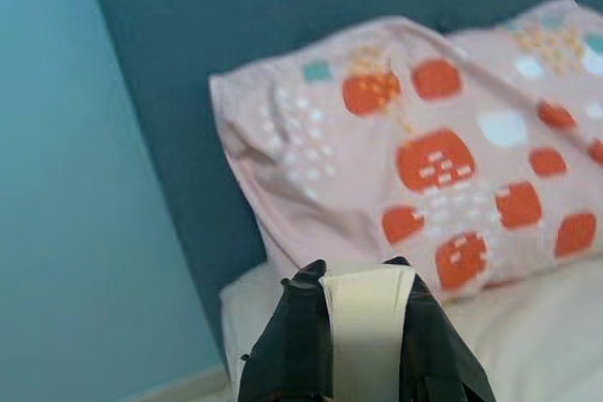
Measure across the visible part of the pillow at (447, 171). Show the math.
True size ≈ 33.0 cm
Edges: (402, 19), (483, 288)
Size in pixels = √((483 - 402)² + (288 - 19)²) = 281 px
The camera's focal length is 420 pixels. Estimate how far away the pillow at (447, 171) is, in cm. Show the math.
Distance = focal length × true size / size in pixels = 420 × 33.0 / 281 = 49.3 cm
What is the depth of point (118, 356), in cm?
81.0
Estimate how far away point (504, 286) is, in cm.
53.2
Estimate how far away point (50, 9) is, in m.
0.49
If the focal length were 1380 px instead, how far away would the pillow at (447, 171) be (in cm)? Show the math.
Distance = focal length × true size / size in pixels = 1380 × 33.0 / 281 = 162.1 cm
